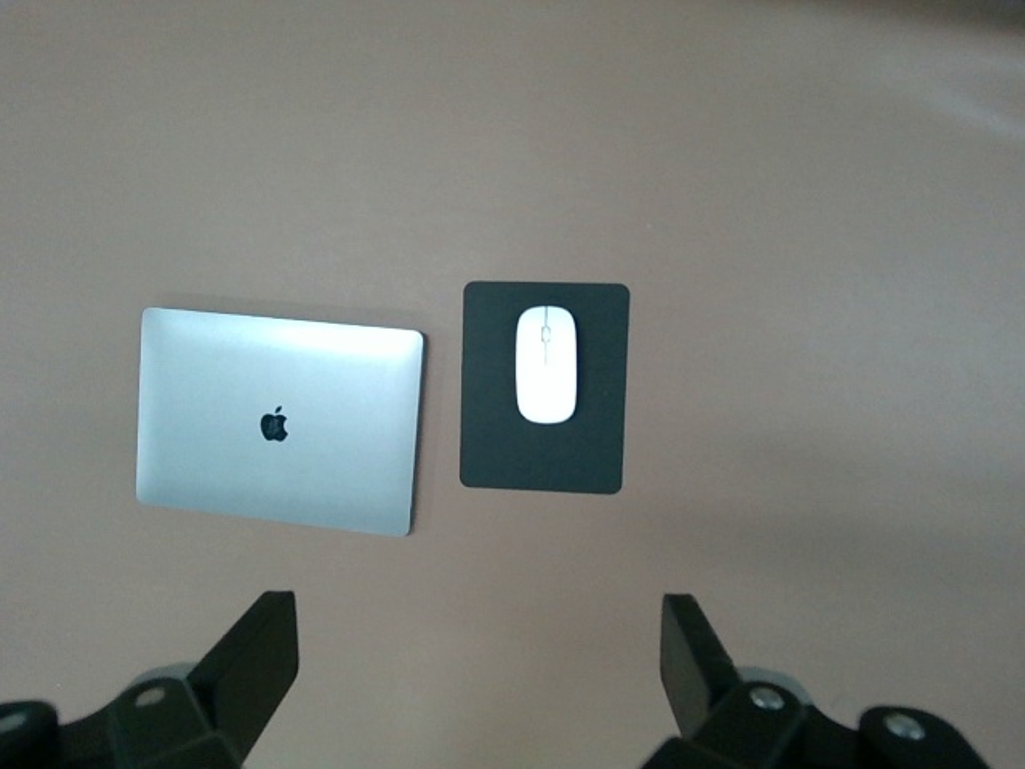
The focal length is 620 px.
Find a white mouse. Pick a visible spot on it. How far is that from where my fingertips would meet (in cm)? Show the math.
Where the fingertips would meet: pixel (478, 626), depth ≈ 16.4 cm
White mouse: pixel (546, 329), depth ≈ 59.7 cm
Forward = object depth − fingertip depth = 59.7 − 16.4 = 43.3 cm
Right of the fingertips ≈ 3.9 cm
Down from the fingertips ≈ -12.2 cm
Straight-line distance = √(forward² + right² + down²) = √(43.3² + 3.9² + (-12.2)²) = 45.2 cm
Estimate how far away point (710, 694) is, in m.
0.114
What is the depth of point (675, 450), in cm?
61.3
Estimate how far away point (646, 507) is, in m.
0.620
